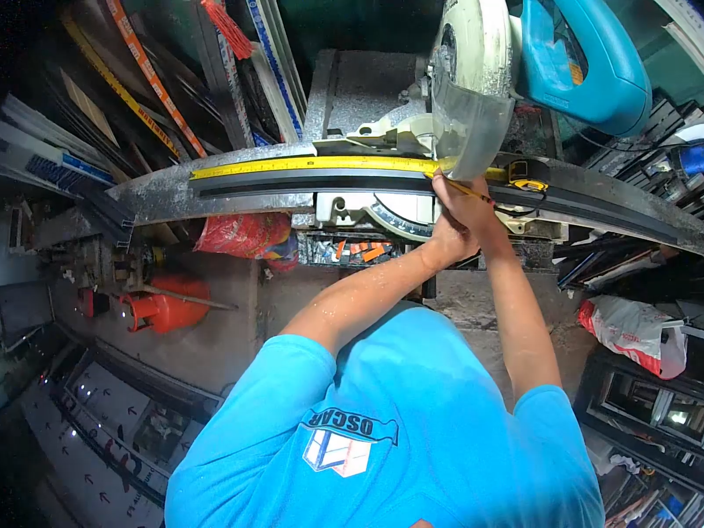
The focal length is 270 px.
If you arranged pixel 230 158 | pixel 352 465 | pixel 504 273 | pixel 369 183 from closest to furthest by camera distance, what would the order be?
pixel 352 465 → pixel 504 273 → pixel 369 183 → pixel 230 158

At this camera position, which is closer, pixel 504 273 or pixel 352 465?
pixel 352 465

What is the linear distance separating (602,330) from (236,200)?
1.740 m

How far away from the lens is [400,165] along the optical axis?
0.456m

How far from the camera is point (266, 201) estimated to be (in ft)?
1.798

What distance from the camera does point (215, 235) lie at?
87.5 centimetres

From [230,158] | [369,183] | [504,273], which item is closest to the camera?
[504,273]

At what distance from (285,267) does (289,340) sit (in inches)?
48.09

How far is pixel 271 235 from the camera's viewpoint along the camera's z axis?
3.420 feet

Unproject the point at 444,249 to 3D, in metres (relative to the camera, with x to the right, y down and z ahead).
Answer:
(0.149, -0.025, 0.420)

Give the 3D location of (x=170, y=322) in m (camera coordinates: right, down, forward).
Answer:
(-0.941, 0.277, 1.136)

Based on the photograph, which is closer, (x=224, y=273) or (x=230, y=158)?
(x=230, y=158)

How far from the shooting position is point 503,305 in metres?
0.346

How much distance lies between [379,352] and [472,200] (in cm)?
24.7

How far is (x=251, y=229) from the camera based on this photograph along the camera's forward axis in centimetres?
95.4

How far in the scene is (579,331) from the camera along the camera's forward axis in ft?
3.822

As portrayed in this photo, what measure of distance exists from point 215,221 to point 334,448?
2.802ft

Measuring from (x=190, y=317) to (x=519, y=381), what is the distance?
1.431 m

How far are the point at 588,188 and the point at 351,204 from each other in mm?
576

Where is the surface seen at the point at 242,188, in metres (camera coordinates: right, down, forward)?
(-0.240, -0.165, 0.540)

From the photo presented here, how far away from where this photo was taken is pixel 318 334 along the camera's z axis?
28.9 centimetres

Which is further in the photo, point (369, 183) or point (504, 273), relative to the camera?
point (369, 183)

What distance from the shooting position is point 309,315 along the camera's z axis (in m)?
0.304
